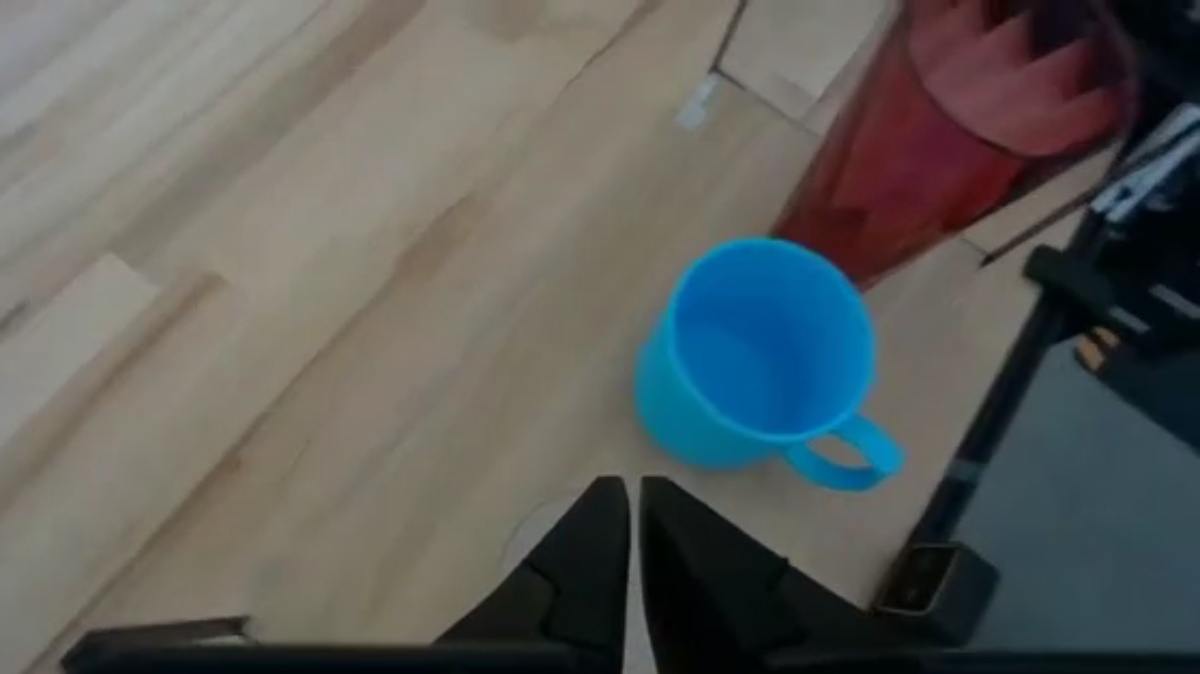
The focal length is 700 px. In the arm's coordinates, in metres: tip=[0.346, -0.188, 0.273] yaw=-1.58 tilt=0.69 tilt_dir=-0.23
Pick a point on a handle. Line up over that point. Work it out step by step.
Handle: at (861, 436)
Where the gripper would land: (496, 593)
Error right in the picture ≈ 0.140 m
Error up in the picture ≈ 0.058 m
Picture right, in the arm's axes = (cos(yaw), sin(yaw)) = (cos(-1.58), sin(-1.58)) = (-0.009, -1.000)
Picture up, in the arm's axes = (-sin(yaw), cos(yaw)) = (1.000, -0.009)
Move = error right × picture right + error up × picture up = 0.140 × (-0.009, -1.000) + 0.058 × (1.000, -0.009) = (0.057, -0.141) m
New position = tip + move = (0.346, -0.188) + (0.057, -0.141) = (0.403, -0.329) m
Distance to move = √(0.057² + (-0.141)²) = 0.152 m
Lined up to begin with (within 0.02 m)? 0.152 ≥ 0.02, so no
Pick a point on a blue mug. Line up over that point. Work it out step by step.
Blue mug: at (758, 355)
Where the gripper would land: (496, 593)
Error right in the picture ≈ 0.124 m
Error up in the picture ≈ 0.115 m
Picture right, in the arm's axes = (cos(yaw), sin(yaw)) = (cos(-1.58), sin(-1.58)) = (-0.009, -1.000)
Picture up, in the arm's axes = (-sin(yaw), cos(yaw)) = (1.000, -0.009)
Move = error right × picture right + error up × picture up = 0.124 × (-0.009, -1.000) + 0.115 × (1.000, -0.009) = (0.114, -0.125) m
New position = tip + move = (0.346, -0.188) + (0.114, -0.125) = (0.460, -0.313) m
Distance to move = √(0.114² + (-0.125)²) = 0.169 m
Lined up to begin with (within 0.02 m)? 0.169 ≥ 0.02, so no
